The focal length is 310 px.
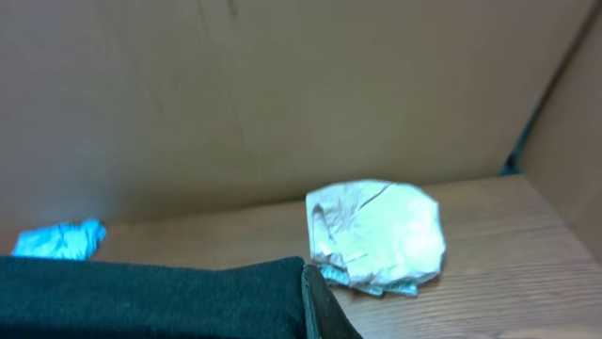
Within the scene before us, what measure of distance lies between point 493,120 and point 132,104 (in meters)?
0.778

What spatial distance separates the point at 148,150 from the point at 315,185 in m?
0.413

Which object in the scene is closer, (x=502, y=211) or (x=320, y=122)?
(x=320, y=122)

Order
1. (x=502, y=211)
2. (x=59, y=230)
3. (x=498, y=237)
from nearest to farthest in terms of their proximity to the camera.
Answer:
(x=498, y=237) < (x=502, y=211) < (x=59, y=230)

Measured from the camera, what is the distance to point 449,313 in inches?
22.97

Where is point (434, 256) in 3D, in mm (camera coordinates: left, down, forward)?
(-267, 174, 597)

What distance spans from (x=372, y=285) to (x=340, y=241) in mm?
107

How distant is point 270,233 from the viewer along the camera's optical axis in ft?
2.582

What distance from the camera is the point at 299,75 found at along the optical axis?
0.571 metres

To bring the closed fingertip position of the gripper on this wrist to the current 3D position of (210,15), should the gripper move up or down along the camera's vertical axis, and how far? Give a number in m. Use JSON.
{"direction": "up", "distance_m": 0.275}

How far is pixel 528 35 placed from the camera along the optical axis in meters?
0.552

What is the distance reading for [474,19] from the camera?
1.709ft

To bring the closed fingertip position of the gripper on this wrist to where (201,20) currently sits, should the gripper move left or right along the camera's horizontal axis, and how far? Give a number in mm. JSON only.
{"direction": "left", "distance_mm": 153}

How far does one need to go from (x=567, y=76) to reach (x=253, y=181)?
2.346ft

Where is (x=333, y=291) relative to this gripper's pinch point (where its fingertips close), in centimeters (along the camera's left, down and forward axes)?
(-7.5, 22.8, 55.5)

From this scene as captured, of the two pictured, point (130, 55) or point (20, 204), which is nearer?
point (130, 55)

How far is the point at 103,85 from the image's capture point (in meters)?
0.548

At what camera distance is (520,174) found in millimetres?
799

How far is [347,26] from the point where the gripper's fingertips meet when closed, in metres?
0.505

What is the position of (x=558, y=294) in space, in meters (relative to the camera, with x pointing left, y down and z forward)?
(-0.497, 0.241, 0.578)

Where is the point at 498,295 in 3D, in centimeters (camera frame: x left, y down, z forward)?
(-39.2, 24.9, 59.3)

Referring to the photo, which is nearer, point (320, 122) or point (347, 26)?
point (347, 26)

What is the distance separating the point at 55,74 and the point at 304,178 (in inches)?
21.52

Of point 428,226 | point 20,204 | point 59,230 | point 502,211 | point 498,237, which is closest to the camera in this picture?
point 428,226

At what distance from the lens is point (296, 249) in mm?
742

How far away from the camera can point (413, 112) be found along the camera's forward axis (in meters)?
0.660

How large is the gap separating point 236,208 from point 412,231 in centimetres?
47.0
